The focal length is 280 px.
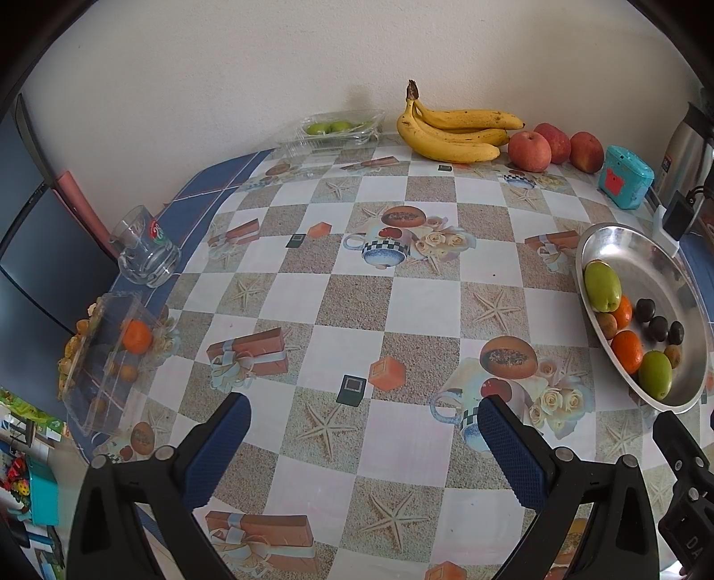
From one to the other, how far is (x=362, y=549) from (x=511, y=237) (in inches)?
13.32

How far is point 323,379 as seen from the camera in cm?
22.9

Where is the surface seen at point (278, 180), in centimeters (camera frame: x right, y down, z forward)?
(-14.5, -23.3, 42.2)

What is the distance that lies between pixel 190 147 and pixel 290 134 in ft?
1.152

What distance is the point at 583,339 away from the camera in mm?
197

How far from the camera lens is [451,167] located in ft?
1.193

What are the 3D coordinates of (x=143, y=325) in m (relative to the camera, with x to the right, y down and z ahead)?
(-0.285, 0.015, 0.274)

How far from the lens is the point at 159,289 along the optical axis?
1.141 feet

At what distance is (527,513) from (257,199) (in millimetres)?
517

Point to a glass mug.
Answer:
(145,254)

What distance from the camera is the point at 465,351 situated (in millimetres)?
220

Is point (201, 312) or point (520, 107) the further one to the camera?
point (520, 107)

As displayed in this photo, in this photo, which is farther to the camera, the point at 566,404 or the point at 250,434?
the point at 250,434

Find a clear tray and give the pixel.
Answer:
(342, 130)

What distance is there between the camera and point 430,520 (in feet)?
0.507

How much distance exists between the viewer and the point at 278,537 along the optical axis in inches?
6.27

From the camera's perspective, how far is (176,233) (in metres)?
0.428

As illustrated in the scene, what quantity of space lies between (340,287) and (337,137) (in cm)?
27.8

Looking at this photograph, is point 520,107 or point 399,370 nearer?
point 399,370
